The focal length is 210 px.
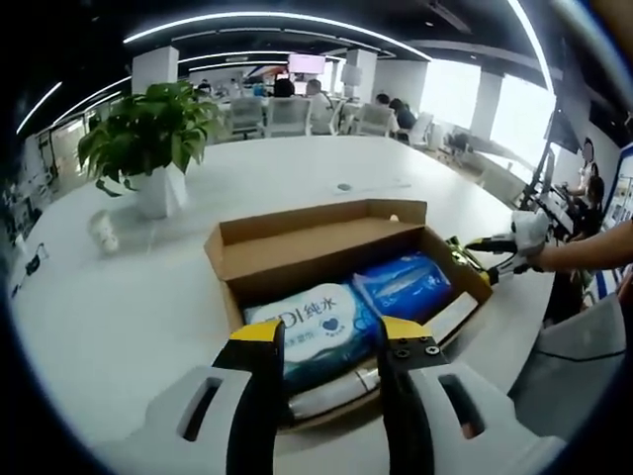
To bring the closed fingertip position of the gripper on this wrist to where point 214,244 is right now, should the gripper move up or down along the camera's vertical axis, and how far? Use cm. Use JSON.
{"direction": "up", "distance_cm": 3.2}

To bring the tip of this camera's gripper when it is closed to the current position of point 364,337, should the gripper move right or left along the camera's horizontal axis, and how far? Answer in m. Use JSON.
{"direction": "right", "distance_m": 0.044}

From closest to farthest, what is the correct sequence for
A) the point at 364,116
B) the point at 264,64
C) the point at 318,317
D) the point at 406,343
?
the point at 406,343, the point at 318,317, the point at 364,116, the point at 264,64

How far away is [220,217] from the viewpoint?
1.351ft

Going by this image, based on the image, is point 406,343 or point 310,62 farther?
point 310,62

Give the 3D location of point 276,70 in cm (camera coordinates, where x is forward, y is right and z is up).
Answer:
(501.0, -151.2, 491.6)

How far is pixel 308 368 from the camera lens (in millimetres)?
167

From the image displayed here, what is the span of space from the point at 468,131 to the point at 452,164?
1185 mm

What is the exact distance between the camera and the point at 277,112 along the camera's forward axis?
183.9 centimetres

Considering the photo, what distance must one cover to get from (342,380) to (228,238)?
267 mm

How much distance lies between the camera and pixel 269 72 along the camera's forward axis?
16.353 feet

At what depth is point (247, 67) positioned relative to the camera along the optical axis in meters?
4.693

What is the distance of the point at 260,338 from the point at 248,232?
0.886ft

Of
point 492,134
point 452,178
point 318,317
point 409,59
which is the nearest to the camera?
point 318,317

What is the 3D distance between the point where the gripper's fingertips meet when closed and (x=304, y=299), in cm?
9.5

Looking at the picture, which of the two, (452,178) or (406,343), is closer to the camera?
(406,343)

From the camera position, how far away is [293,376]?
0.161 meters

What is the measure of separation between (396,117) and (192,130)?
10.301ft

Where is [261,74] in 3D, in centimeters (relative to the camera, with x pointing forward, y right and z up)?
(495.2, -195.7, 476.2)

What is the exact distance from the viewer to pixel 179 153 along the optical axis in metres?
0.278

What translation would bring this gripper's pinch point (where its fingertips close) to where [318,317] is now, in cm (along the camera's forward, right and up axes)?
(7.3, -0.4, -3.6)

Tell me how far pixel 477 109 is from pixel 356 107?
9.741 ft

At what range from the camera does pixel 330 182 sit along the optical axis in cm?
58.1

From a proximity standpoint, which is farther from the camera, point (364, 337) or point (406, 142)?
point (406, 142)

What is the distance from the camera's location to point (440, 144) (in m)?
3.917

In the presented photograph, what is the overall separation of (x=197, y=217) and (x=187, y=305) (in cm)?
22.7

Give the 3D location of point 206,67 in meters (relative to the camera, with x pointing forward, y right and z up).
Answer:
(4.087, -3.557, 4.836)
